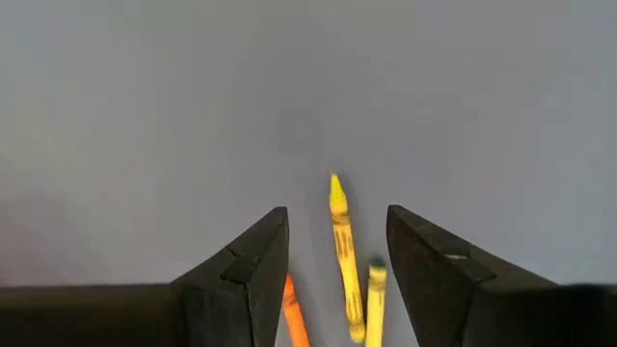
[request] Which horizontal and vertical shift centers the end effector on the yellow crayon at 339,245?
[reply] 0.5 cm to the right, 3.0 cm down.
